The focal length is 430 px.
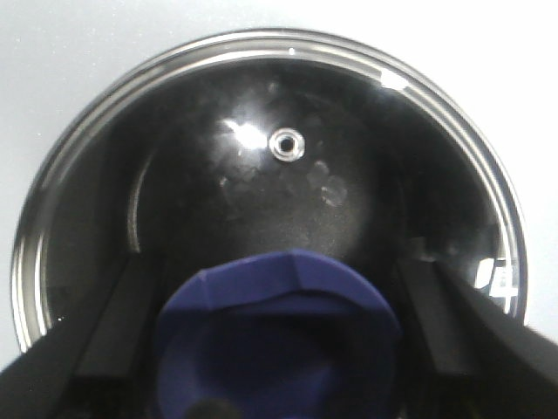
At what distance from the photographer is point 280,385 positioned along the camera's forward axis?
0.306 feet

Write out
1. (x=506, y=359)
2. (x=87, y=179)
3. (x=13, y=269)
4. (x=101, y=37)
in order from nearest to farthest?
(x=506, y=359)
(x=13, y=269)
(x=87, y=179)
(x=101, y=37)

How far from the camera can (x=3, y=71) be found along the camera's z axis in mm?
214

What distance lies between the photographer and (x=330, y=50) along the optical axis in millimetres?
128

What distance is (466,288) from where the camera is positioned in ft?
0.303

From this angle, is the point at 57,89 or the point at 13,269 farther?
the point at 57,89

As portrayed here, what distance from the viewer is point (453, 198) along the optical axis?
160 millimetres

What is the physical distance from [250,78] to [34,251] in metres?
0.090

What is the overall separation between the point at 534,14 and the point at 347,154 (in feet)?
0.379

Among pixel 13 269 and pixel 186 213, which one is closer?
pixel 13 269

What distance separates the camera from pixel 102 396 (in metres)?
0.073

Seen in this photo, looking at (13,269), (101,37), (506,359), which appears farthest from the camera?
(101,37)

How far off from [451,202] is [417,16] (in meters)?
0.104

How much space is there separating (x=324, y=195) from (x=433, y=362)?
0.149m

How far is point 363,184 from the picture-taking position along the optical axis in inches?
8.73

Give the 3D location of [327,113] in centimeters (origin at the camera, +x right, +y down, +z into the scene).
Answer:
(2.4, -3.8, 21.3)

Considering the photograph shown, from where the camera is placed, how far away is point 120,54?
0.699 feet

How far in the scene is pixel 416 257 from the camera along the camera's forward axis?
0.211 meters

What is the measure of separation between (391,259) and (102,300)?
0.169m

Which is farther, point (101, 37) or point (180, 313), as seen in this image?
point (101, 37)

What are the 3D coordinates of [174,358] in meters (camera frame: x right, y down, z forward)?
(-0.022, 0.035, 0.090)

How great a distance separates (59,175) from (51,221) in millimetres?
20

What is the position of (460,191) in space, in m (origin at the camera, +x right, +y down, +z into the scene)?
(0.064, 0.001, 0.151)
